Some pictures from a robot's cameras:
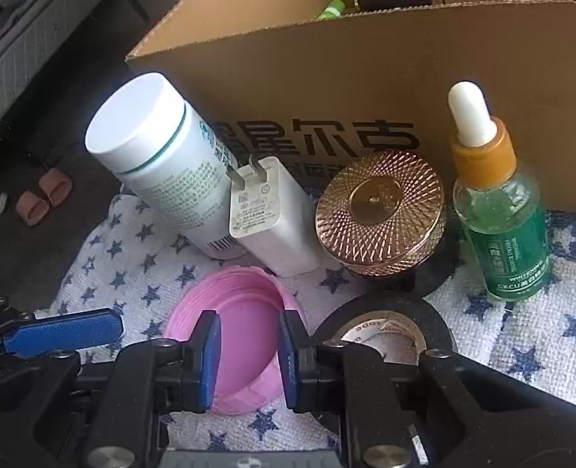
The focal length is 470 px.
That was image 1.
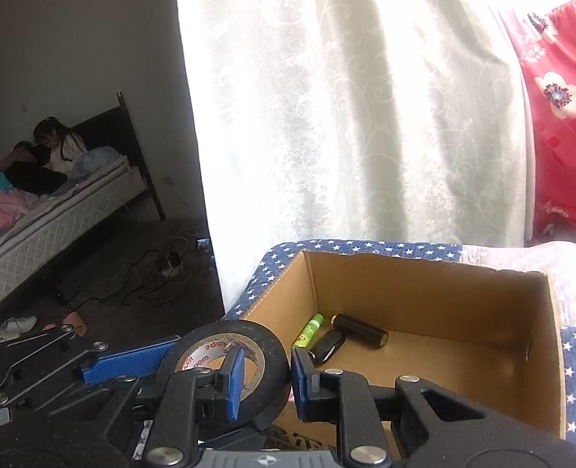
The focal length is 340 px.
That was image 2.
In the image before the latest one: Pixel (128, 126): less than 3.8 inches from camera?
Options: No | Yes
No
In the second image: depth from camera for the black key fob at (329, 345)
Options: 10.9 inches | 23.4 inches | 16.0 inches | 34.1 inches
16.0 inches
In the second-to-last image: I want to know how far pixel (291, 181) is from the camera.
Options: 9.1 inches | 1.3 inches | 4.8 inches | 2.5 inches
9.1 inches
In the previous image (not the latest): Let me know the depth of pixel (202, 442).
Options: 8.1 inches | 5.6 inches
8.1 inches
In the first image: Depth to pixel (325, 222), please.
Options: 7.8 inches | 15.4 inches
7.8 inches
